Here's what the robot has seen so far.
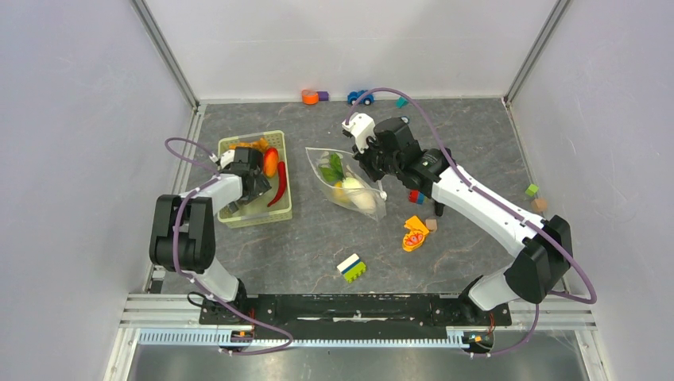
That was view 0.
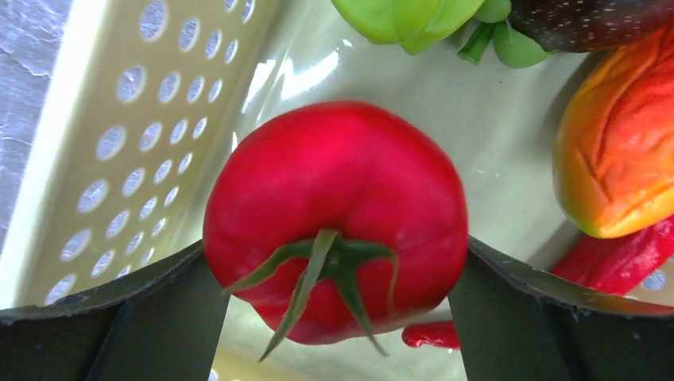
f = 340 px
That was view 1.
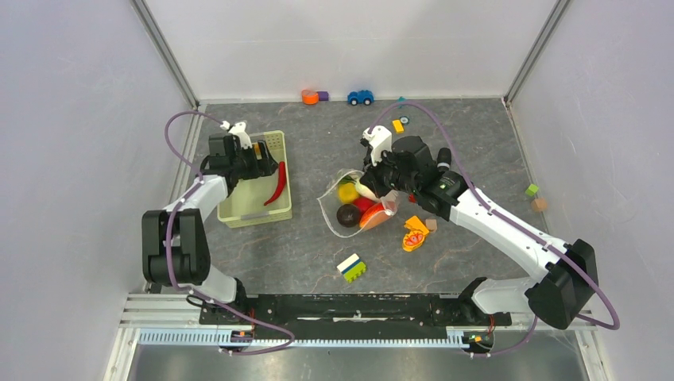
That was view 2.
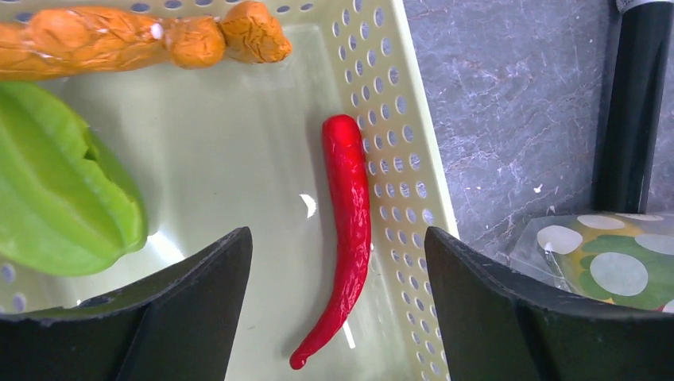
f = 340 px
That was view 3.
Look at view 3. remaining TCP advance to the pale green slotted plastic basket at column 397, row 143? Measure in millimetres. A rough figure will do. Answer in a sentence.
Along where the gripper points, the separation between its tips and the pale green slotted plastic basket at column 397, row 143 is 57 millimeters.
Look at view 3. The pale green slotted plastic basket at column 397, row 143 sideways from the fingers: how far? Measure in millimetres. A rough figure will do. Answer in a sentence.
The lateral shift required before the jaws line up with the pale green slotted plastic basket at column 397, row 143 is 32 millimeters right.
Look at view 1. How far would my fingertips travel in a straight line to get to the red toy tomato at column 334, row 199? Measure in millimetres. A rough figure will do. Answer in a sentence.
The red toy tomato at column 334, row 199 is located 63 millimeters from the end effector's fingertips.
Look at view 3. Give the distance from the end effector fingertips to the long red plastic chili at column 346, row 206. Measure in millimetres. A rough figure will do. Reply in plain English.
Distance from the fingertips to the long red plastic chili at column 346, row 206: 62 millimeters.
